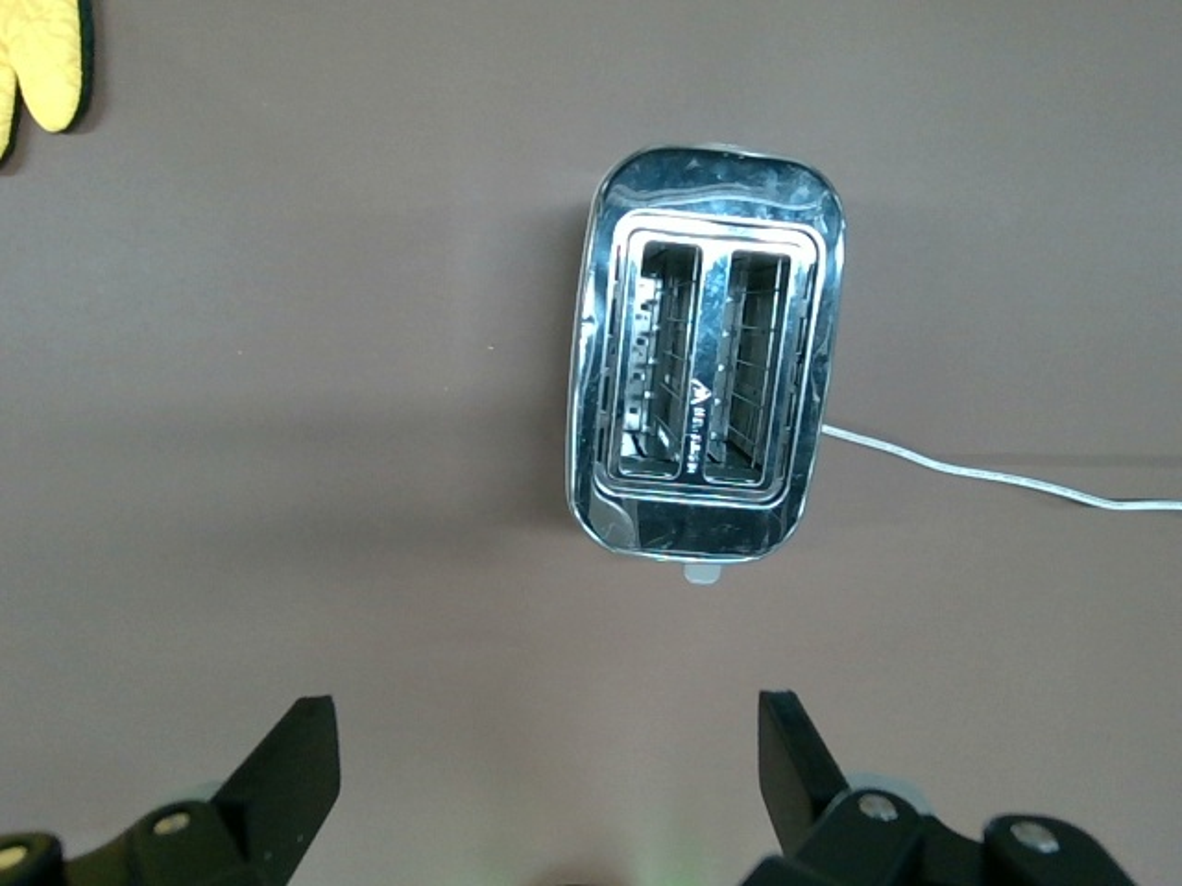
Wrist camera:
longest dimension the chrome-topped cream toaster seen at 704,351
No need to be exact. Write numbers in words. ten inches
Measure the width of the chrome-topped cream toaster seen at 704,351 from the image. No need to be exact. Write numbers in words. six inches
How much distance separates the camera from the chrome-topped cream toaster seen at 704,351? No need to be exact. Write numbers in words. seventeen inches
